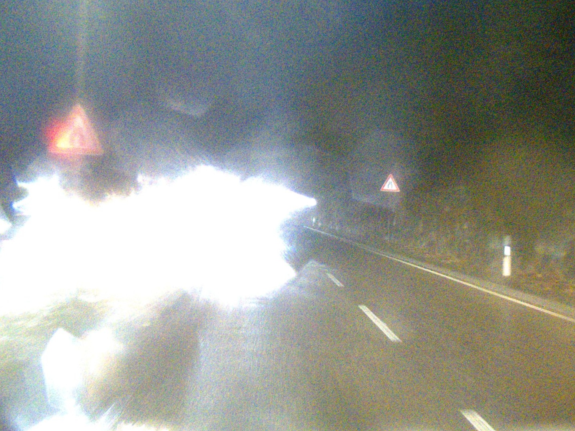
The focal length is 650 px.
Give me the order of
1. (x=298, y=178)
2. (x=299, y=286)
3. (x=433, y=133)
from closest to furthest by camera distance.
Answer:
(x=299, y=286) → (x=433, y=133) → (x=298, y=178)

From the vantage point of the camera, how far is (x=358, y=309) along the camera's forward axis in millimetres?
10424

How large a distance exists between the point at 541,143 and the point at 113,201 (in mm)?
20786

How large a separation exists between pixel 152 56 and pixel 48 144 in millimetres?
2100

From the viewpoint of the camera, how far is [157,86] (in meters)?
10.4

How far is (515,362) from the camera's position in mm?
6854

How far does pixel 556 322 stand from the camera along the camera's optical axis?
9401 mm

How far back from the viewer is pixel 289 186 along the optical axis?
2644 inches

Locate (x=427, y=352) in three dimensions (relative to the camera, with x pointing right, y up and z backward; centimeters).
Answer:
(163, -151, -747)

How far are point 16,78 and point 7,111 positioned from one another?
0.50 metres

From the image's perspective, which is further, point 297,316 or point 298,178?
point 298,178

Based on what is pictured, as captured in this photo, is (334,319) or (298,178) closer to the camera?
(334,319)

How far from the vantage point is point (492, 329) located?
8.83 m

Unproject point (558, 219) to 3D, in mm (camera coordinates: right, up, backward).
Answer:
(5662, -71, -13369)

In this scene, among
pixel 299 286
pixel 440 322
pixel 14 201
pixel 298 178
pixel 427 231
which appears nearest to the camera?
pixel 440 322

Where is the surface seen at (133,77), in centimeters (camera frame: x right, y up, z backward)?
(-245, 209, -1029)

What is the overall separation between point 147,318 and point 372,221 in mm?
26673

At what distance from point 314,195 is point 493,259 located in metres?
52.8

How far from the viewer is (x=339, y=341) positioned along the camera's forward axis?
780 centimetres

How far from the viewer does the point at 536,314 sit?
10.2 metres

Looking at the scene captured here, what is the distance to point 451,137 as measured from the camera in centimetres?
3215

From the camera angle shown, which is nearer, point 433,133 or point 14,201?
point 14,201

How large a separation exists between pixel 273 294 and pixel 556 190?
655cm
